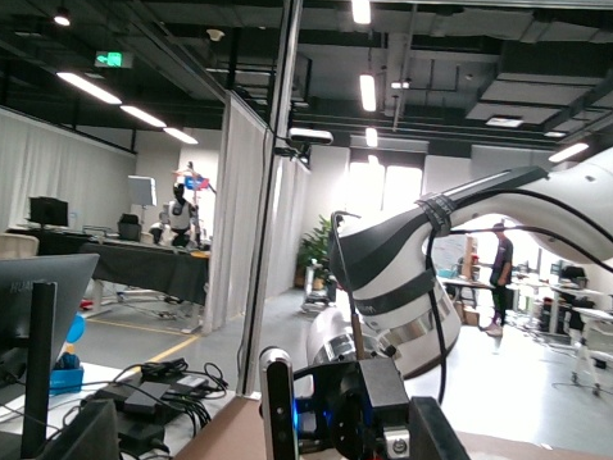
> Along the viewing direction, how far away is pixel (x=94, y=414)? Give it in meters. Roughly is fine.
Roughly 0.14 m.
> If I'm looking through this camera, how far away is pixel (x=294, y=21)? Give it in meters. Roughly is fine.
Roughly 1.36 m.
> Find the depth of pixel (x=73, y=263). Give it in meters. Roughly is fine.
Roughly 1.05 m.
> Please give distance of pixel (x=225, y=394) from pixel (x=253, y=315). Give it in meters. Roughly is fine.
Roughly 0.23 m.
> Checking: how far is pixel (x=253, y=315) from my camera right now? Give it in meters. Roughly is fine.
Roughly 1.37 m.
